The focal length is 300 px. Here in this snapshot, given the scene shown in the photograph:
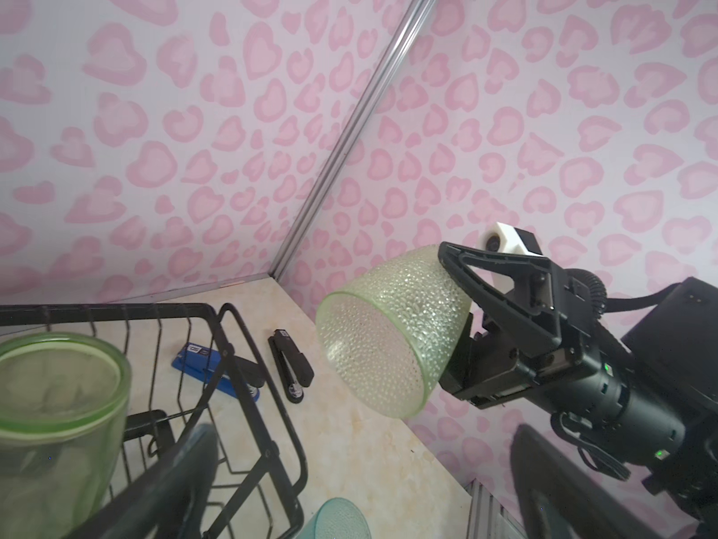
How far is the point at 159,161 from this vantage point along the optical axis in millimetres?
462

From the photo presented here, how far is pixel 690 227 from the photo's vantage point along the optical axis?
0.53 m

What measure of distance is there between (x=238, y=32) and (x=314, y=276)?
1.823 ft

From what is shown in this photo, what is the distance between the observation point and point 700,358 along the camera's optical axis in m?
0.18

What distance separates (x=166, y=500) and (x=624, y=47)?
818 mm

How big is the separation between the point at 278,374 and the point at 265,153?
421mm

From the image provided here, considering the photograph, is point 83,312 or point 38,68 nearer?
point 83,312

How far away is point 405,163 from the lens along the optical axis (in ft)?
2.37

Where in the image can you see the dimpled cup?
[389,331]

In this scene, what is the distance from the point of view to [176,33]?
382 millimetres

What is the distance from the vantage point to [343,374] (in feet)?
0.68

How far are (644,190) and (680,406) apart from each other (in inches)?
20.60

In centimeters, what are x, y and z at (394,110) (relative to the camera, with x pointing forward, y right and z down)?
(71.9, 8.5, -35.6)

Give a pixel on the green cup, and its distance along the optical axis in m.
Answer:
[34, 410], 0.136 m

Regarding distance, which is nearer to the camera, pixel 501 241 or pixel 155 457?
pixel 501 241

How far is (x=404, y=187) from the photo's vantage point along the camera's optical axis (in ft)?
2.40

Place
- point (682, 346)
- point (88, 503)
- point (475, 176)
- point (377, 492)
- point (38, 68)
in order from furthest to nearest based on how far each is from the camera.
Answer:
point (475, 176) > point (377, 492) > point (38, 68) > point (682, 346) > point (88, 503)

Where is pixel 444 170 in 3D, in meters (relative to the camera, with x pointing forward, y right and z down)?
(0.689, 0.197, -0.213)

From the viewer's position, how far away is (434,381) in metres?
0.16
